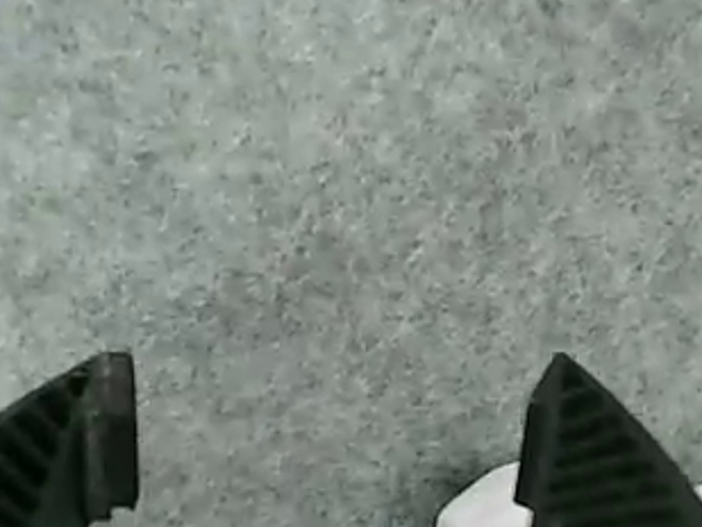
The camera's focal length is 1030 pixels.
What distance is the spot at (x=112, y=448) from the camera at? Around 114 mm.
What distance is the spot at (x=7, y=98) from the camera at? Around 133 mm.
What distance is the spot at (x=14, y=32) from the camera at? Around 131 mm.
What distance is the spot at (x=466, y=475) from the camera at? Around 171 mm.
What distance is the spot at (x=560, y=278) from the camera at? Around 169 mm.
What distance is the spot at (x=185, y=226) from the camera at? Around 146 mm.
